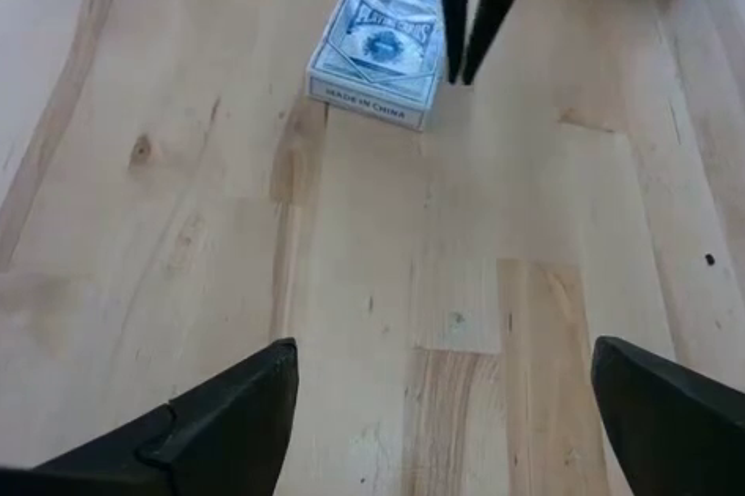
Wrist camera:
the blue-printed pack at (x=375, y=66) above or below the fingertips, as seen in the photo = above
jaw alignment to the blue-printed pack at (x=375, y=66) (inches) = left: 1.0 and up: 2.5
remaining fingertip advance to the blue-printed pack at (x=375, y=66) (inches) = 7.3
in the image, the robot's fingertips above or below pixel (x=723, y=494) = above
